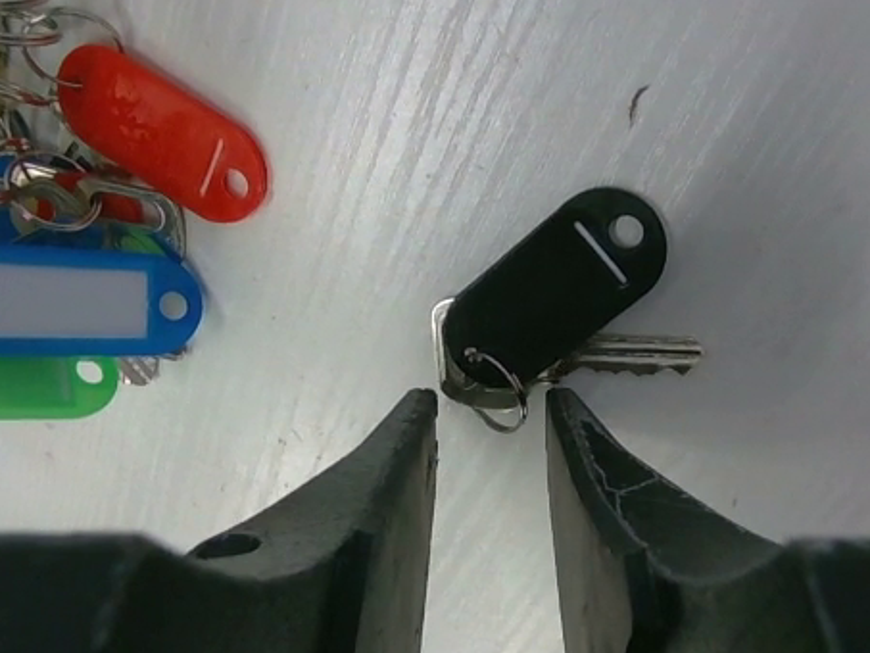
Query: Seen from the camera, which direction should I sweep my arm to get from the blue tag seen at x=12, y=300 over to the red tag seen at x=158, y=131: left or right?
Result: right
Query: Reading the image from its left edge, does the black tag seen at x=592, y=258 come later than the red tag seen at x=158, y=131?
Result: yes
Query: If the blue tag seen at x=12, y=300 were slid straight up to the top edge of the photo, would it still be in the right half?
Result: no
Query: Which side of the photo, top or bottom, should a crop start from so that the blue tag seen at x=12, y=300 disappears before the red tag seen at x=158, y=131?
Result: bottom
